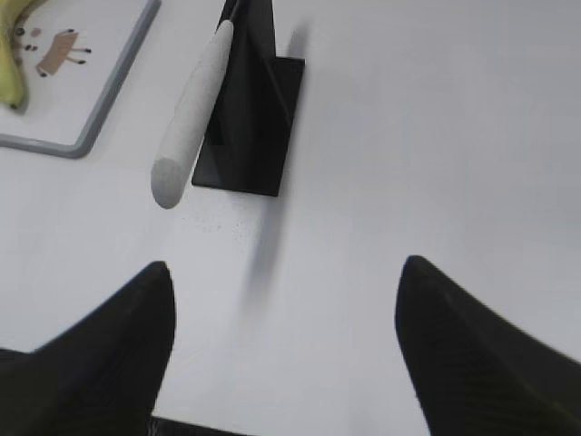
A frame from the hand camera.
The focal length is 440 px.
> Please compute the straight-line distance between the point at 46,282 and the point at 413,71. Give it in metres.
0.387 m
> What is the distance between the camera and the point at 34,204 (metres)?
0.393 m
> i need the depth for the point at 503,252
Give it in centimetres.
36.6 cm
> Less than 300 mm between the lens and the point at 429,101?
No
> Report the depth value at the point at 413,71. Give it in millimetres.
452 mm
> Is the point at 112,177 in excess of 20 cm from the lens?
Yes
